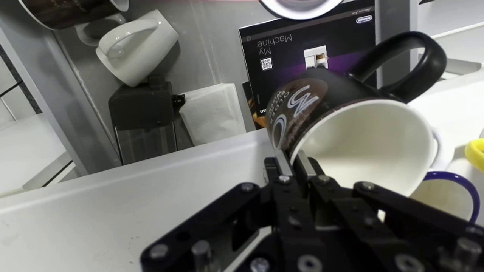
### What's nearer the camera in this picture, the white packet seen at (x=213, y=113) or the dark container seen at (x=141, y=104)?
That's the dark container.

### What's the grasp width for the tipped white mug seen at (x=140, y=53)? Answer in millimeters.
103 millimeters wide.

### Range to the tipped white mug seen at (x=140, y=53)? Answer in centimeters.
It's roughly 35.4 centimeters from the lens.

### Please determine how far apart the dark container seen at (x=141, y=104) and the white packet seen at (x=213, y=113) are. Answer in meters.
Estimated: 0.114 meters.

